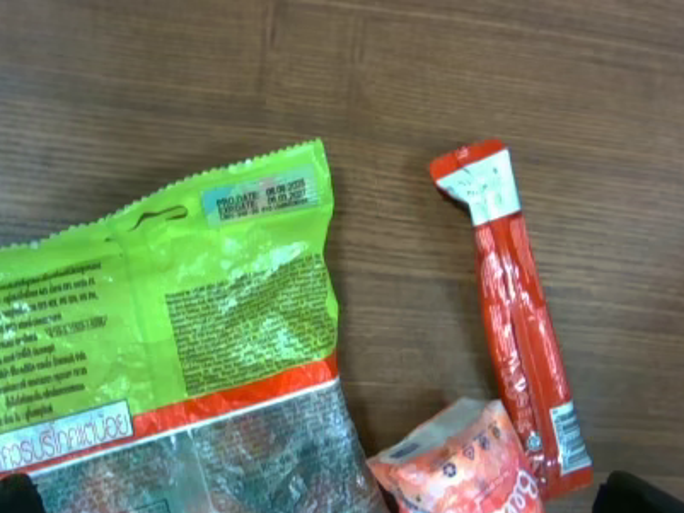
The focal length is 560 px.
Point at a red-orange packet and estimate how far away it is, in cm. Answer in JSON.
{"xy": [469, 171], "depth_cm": 21.8}
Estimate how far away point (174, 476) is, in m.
0.18
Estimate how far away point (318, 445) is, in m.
0.19
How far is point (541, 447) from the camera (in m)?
0.23
